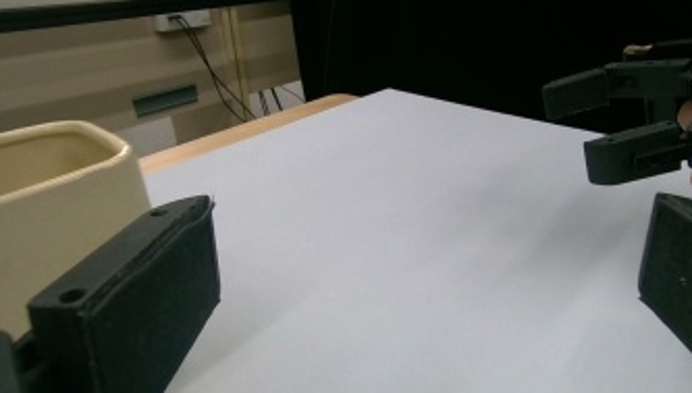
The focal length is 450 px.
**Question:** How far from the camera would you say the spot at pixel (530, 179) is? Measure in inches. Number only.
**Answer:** 15.2

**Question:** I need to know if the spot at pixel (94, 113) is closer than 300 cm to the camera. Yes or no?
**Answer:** yes

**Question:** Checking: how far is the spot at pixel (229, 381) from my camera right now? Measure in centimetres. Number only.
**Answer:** 22.5

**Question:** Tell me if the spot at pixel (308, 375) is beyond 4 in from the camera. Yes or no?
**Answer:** yes

